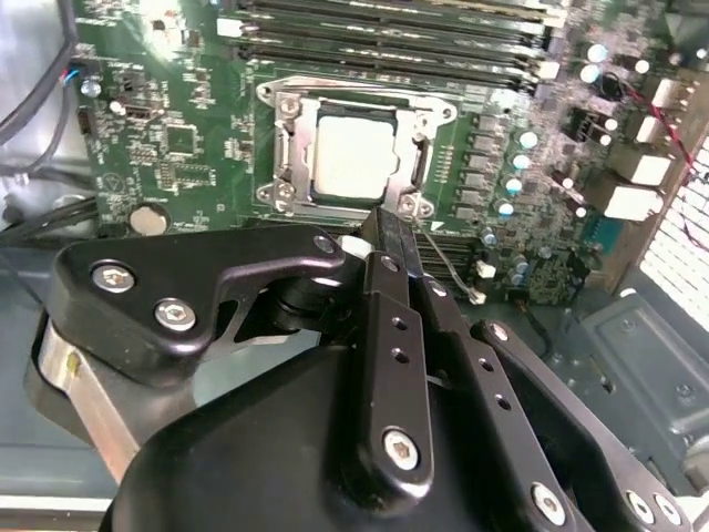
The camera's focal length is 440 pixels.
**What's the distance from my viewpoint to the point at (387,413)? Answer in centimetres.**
about 6.7 centimetres

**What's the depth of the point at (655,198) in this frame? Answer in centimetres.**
about 22.7 centimetres

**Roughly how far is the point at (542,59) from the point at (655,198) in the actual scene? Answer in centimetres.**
about 9.5 centimetres

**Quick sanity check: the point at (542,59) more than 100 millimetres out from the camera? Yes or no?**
yes

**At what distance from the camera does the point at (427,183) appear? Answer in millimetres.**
about 251 millimetres

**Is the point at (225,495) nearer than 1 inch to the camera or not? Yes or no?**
no

